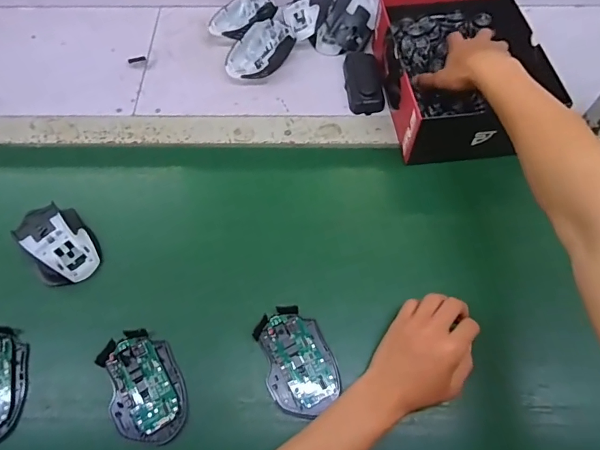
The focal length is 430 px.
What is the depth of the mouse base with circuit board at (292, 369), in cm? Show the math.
Edges: (265, 313), (317, 416)
Actual size ≈ 12.3 cm
Apparent size = √((317 - 265)² + (416 - 313)²) = 115 px
Depth = focal length × actual size / apparent size = 430 × 12.3 / 115 = 46.0 cm
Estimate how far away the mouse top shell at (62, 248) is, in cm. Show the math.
Edges: (34, 209), (84, 280)
Actual size ≈ 10.3 cm
Apparent size = √((84 - 34)² + (280 - 209)²) = 87 px
Depth = focal length × actual size / apparent size = 430 × 10.3 / 87 = 50.9 cm
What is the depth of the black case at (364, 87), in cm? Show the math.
Edges: (357, 51), (368, 115)
Actual size ≈ 9.7 cm
Apparent size = √((368 - 357)² + (115 - 51)²) = 65 px
Depth = focal length × actual size / apparent size = 430 × 9.7 / 65 = 64.2 cm
